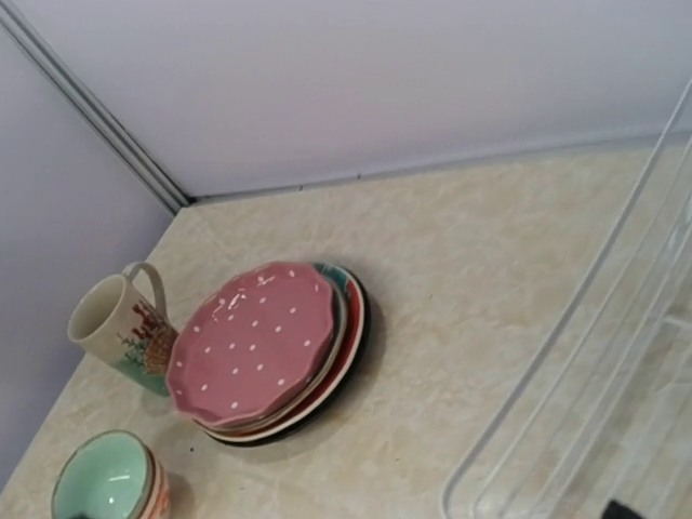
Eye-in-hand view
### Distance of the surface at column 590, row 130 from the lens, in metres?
0.575 m

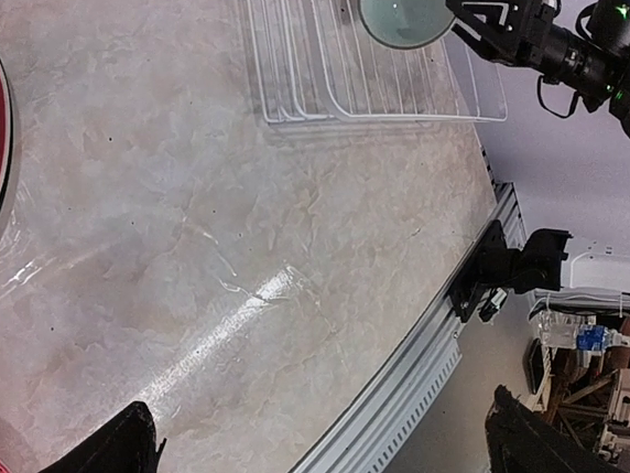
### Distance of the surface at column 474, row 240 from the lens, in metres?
0.587 m

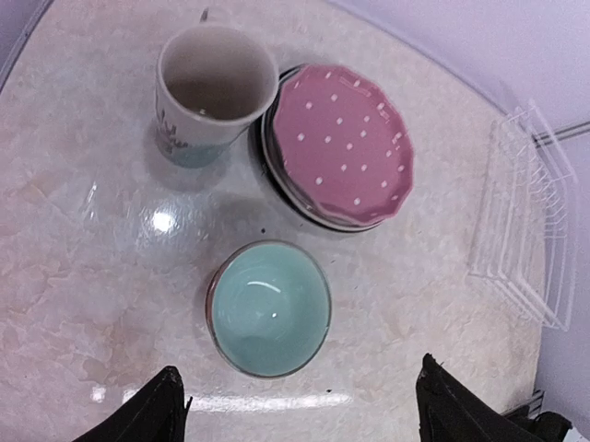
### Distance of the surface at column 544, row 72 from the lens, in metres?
0.525 m

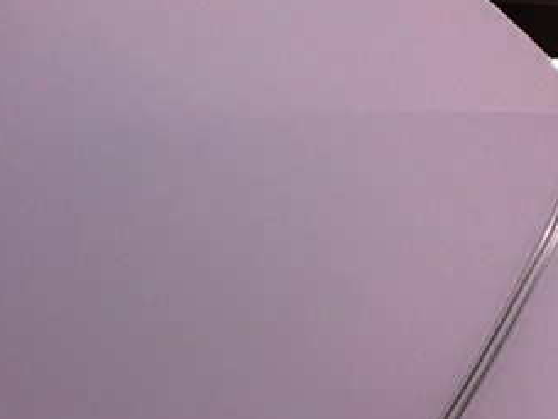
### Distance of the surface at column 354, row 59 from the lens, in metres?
0.810 m

